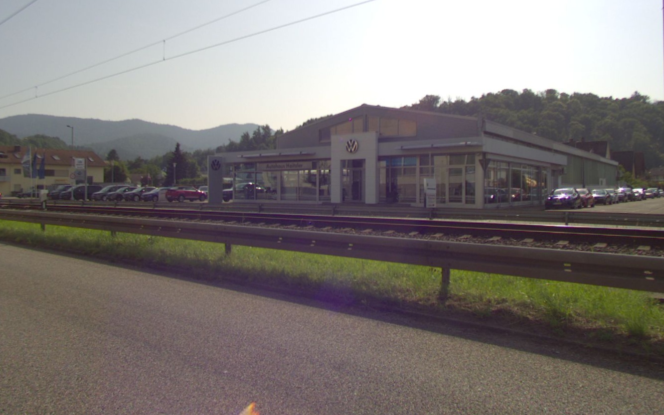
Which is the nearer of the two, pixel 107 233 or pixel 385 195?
pixel 107 233

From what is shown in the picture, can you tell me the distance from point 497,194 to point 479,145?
4.86 meters

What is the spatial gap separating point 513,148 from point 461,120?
493 centimetres

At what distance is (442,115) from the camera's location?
1181 inches

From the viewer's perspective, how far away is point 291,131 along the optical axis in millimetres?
37214

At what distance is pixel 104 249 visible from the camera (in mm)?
9922

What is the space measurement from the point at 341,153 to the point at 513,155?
36.2 ft

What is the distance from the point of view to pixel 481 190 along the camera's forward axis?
28920 millimetres

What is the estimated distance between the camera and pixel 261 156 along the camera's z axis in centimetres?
3641

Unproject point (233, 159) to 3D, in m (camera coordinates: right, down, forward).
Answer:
(-7.95, -3.75, 39.65)

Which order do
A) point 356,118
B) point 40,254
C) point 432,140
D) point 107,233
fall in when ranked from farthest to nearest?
point 356,118, point 432,140, point 107,233, point 40,254

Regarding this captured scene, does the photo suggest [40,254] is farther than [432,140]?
No

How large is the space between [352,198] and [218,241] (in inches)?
1082

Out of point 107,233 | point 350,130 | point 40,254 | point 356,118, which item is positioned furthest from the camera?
point 350,130

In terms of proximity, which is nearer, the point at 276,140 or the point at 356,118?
the point at 356,118

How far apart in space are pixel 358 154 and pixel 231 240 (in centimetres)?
2461

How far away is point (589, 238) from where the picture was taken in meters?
9.20

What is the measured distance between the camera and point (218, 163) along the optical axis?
39608 millimetres

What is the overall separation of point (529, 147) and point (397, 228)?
28.6 metres

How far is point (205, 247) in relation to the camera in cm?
930

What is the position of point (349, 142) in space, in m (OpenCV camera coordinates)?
(1.16, -4.17, 32.40)

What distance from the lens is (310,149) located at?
34.9m

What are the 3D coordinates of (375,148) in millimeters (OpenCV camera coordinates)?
(2787, -3693, 31549)
